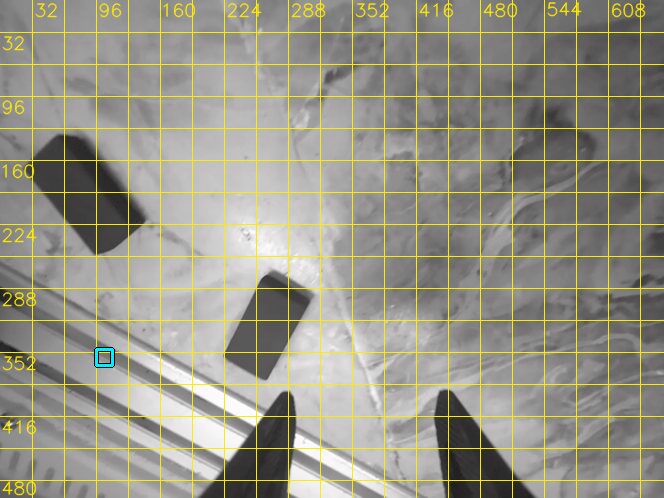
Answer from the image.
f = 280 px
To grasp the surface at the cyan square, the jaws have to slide left.
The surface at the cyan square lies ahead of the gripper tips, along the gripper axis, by 48 millimetres.
